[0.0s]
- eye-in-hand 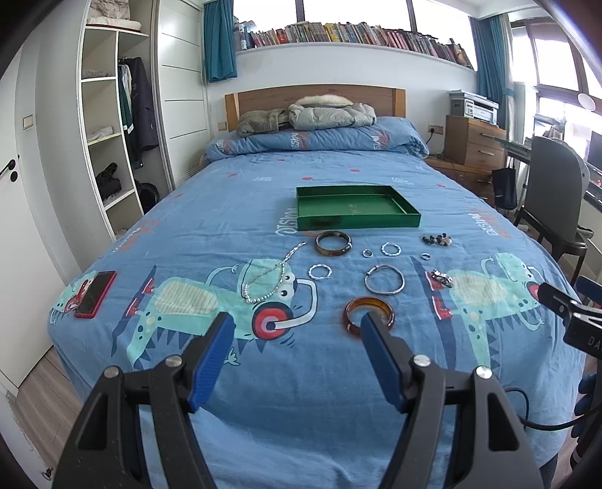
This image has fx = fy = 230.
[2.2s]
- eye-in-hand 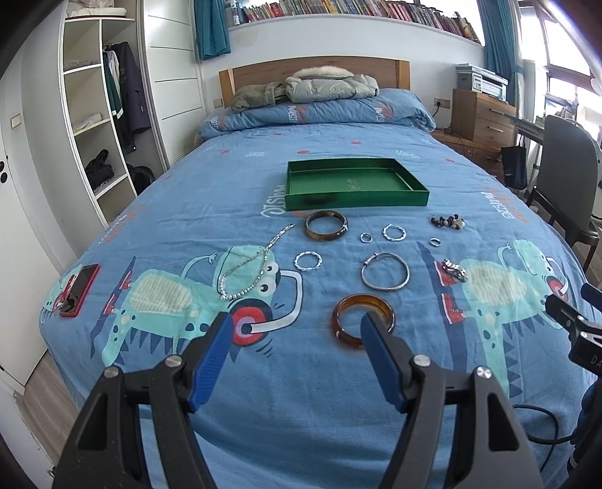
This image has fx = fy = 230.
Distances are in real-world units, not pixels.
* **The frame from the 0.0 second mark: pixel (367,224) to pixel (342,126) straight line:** 1.163 meters
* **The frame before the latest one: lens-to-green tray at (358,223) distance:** 0.506 meters
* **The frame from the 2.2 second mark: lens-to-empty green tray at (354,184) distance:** 0.516 meters
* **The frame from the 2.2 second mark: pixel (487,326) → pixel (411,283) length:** 0.132 meters
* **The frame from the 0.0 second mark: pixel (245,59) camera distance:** 1.472 meters
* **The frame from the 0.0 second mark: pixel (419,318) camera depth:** 0.301 meters
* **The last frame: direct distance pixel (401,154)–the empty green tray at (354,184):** 0.375 meters
